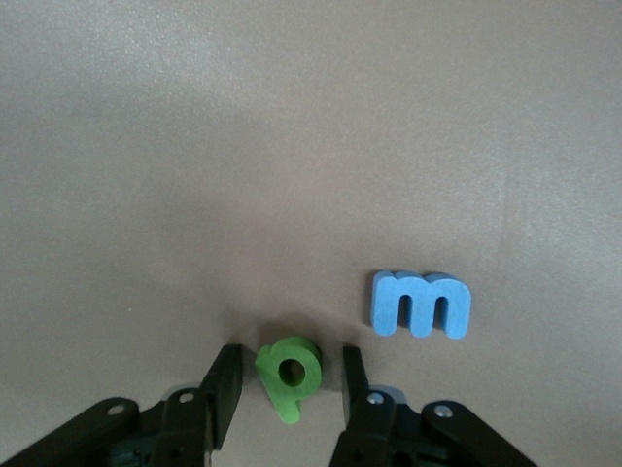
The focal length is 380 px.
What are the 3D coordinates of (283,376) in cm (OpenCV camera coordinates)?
(-1.2, 5.5, 15.1)

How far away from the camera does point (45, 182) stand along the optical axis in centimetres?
14.4

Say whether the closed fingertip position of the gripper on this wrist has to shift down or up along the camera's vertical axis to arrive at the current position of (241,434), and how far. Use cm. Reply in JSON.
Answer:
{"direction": "down", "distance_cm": 2.3}

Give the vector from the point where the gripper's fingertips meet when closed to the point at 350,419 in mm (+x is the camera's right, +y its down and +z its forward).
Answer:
(20, -13, -63)

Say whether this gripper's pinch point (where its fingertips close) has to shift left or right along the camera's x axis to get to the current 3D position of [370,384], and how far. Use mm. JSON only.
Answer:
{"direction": "right", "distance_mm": 34}

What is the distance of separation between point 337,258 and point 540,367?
0.317 ft

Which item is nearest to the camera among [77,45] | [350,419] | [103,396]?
[350,419]

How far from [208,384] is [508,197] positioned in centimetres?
12.9

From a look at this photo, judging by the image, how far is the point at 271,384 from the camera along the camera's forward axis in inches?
5.84

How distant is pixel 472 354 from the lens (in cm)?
15.4

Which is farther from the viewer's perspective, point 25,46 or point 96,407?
point 25,46

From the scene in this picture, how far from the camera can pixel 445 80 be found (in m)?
0.136

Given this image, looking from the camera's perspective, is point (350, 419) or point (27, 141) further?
point (27, 141)

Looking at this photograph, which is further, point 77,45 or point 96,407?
point 77,45

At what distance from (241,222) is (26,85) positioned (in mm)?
93

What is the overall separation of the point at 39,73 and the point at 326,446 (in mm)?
186

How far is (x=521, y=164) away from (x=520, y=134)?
1.1 cm

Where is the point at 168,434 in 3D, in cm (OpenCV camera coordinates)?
(-3.6, 4.8, 9.2)

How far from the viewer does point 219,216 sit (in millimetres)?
145

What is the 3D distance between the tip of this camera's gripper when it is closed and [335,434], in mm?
30

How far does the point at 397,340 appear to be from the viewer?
154 mm

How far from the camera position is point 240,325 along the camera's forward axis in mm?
153

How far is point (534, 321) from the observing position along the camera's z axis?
0.152 meters

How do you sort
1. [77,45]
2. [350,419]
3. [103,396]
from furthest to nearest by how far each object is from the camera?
[103,396] → [77,45] → [350,419]

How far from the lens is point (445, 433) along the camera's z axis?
0.099m

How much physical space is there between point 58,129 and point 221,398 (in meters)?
0.115

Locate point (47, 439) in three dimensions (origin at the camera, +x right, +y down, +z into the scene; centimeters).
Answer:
(-6.8, 5.2, 9.6)
